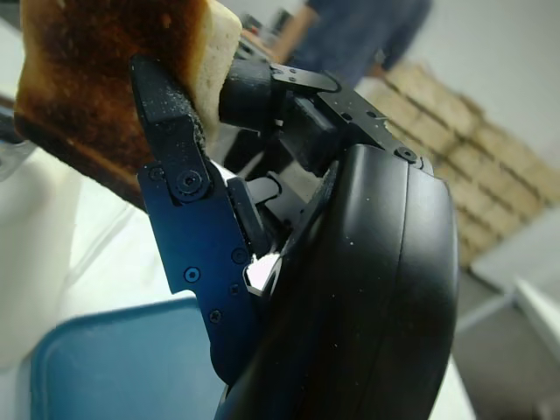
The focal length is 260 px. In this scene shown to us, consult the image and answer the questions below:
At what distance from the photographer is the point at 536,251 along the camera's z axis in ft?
8.890

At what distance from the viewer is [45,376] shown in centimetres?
18.9

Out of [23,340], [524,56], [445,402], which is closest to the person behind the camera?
[23,340]

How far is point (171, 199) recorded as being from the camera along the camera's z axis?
7.0 centimetres

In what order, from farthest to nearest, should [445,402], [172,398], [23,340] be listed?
[445,402]
[172,398]
[23,340]

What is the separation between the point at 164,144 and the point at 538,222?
12.521ft

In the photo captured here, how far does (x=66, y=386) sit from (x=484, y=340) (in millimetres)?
2887

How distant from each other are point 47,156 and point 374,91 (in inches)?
123.44

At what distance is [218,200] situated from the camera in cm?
7.1

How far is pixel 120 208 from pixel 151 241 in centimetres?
6.3

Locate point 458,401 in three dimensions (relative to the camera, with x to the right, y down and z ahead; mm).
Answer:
(288, 301, 393)

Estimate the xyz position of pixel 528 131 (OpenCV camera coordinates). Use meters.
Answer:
(2.599, -0.740, 2.577)

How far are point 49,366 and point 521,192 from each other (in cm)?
359.5

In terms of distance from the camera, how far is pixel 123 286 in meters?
0.275

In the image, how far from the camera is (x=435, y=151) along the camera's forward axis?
277.6 centimetres

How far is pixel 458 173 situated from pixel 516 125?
0.733m

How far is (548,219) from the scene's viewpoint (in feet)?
8.587

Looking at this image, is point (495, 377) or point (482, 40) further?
point (482, 40)

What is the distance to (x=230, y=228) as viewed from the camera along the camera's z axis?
7.0 centimetres

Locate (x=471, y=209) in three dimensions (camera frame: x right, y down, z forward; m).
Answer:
(2.106, 0.045, 2.742)

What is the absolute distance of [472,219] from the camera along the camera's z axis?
2.769 metres

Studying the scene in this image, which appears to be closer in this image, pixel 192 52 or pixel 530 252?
pixel 192 52
